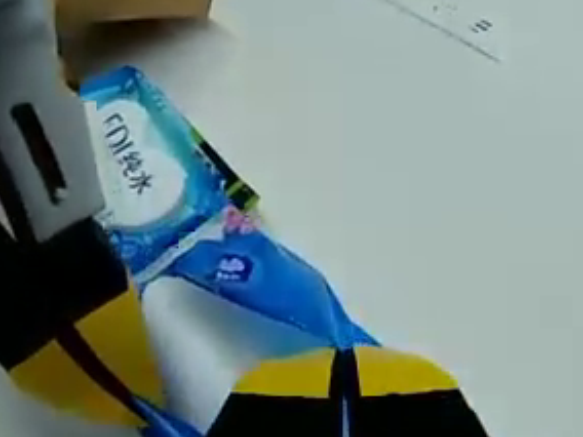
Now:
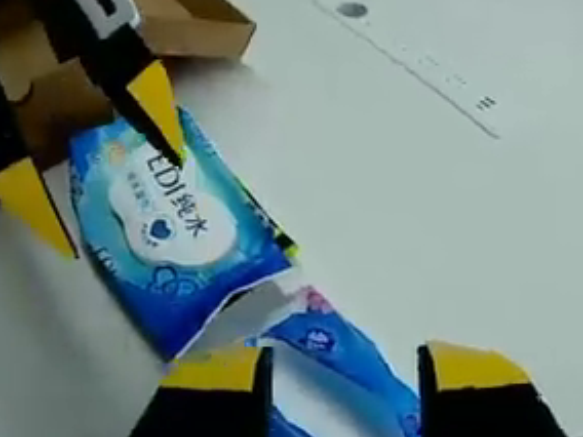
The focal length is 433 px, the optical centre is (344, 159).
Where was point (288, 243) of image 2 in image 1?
[250, 194]
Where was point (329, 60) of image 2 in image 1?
[303, 6]
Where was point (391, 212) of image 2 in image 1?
[371, 151]
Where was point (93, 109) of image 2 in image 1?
hidden
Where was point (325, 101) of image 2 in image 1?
[298, 45]
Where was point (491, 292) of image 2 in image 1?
[498, 233]
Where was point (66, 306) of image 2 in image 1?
hidden
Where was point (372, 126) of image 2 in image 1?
[350, 63]
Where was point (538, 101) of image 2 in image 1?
[543, 21]
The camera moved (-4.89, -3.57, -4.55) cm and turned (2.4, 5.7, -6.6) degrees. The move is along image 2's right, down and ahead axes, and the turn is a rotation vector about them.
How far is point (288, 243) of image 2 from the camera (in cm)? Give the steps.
Match in image 1: (250, 194)
Lens distortion: small
With the camera's turn undone = (250, 194) rotated by (-2.4, -5.7, 6.6) degrees = (199, 200)
Disparity in x = 199 − 288 = -89 px
Pixels from centre = 199 − 344 = -145 px
Depth = (focal length × move right − pixels from centre × move ahead) ÷ disparity = (433 × (-4.89) − (-145) × (-4.55)) ÷ (-89) = (-2117.37 − 659.75) ÷ (-89) = -2777.12 ÷ (-89) = 31.2 cm
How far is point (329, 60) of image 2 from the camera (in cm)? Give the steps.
Match in image 1: (303, 6)
Lens distortion: too large to triangulate
Depth by eye ≈ 46.2 cm
